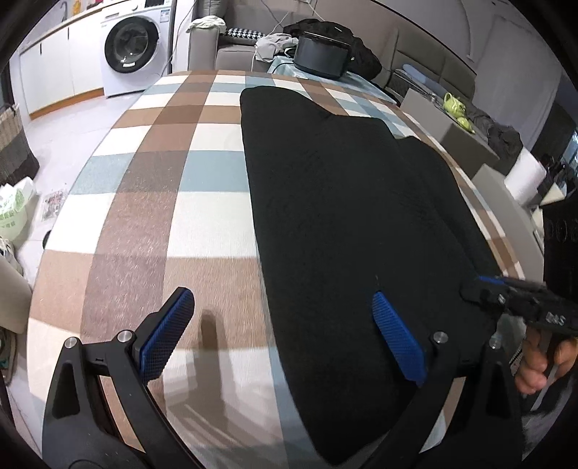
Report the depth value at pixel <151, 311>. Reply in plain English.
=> It's about 11.9 cm away.
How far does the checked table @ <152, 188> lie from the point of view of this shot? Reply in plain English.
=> 18.0 cm or so.
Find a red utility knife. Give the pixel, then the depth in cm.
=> I can't find the red utility knife in this picture.
